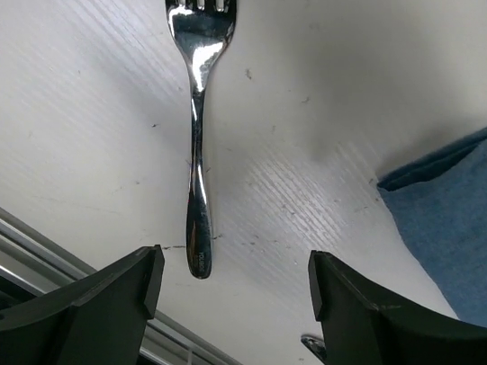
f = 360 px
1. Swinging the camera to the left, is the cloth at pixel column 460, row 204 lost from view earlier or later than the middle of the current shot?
earlier
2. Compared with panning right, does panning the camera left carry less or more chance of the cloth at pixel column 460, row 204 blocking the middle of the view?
less
